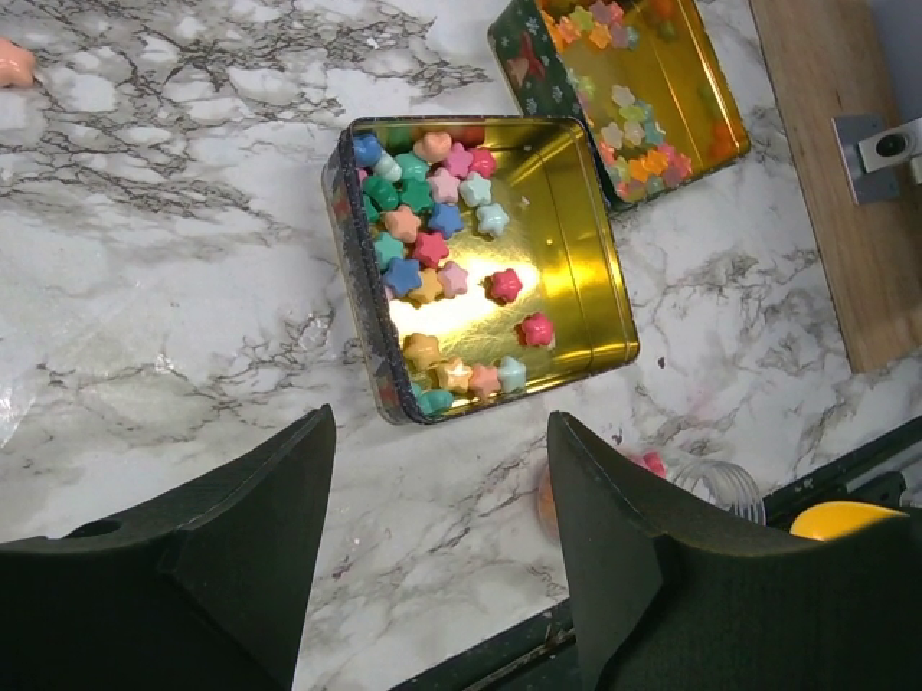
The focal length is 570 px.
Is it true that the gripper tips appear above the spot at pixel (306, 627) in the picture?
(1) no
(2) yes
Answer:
(2)
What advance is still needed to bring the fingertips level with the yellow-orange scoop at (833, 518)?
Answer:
1.7 centimetres
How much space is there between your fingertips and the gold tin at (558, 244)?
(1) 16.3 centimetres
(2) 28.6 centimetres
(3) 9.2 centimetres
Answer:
(2)
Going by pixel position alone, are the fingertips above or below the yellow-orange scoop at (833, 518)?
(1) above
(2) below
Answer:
(1)
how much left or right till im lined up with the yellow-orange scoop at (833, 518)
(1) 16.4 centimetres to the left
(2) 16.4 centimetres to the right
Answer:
(2)
